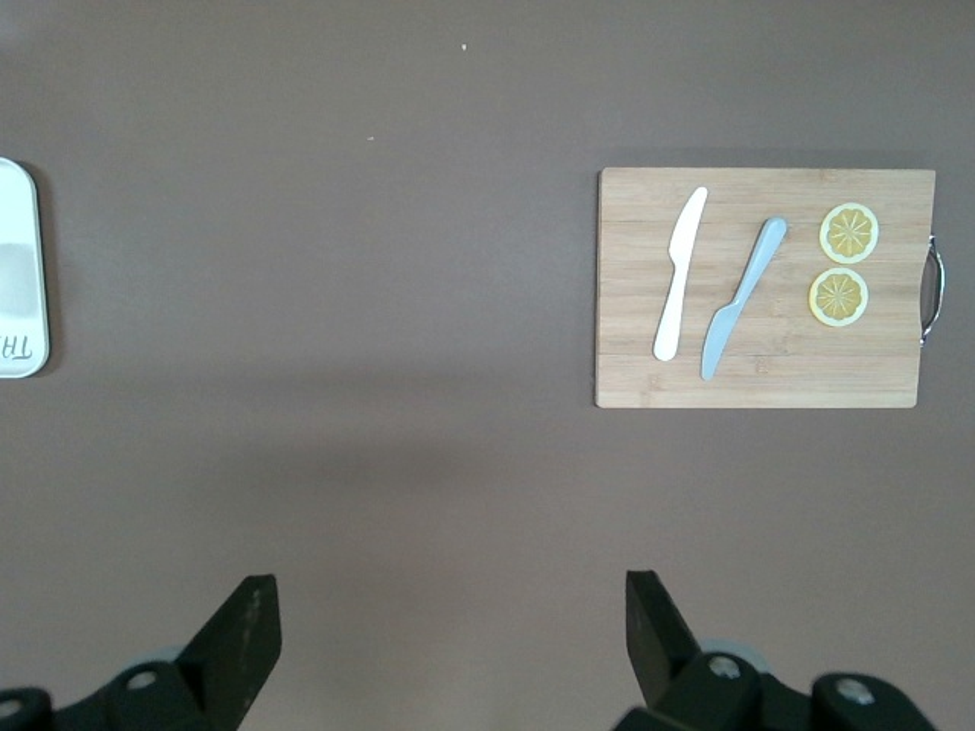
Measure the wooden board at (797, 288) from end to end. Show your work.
Actual size ≈ 32.3 cm
Edge pixels: (598, 287), (920, 290)
Size in the image = sqrt((920 - 598)^2 + (290 - 287)^2) = 322 px
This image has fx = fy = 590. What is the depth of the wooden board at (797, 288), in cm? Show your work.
Depth = focal length * actual size / size in the image = 590 * 32.3 / 322 = 59.2 cm
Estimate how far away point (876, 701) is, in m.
0.091
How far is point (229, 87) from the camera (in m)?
0.579
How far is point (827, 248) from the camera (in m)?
0.581
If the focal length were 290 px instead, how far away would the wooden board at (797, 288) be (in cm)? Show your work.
Depth = focal length * actual size / size in the image = 290 * 32.3 / 322 = 29.1 cm
